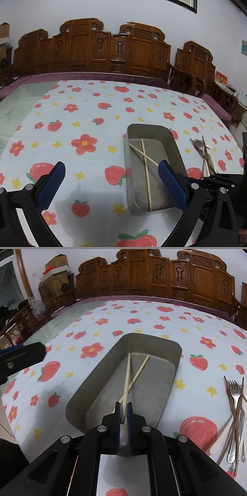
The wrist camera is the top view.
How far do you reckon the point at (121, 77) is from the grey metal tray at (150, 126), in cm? ~92.8 centimeters.
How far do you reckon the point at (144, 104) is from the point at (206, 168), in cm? ~35.4 centimeters.
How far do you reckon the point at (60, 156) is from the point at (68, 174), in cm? ~5.4 centimeters.
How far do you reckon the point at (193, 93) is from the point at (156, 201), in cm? ~87.2 centimeters.
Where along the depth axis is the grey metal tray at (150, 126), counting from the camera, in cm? ~30.6 centimeters.
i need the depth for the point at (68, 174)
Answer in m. ~0.217 meters.
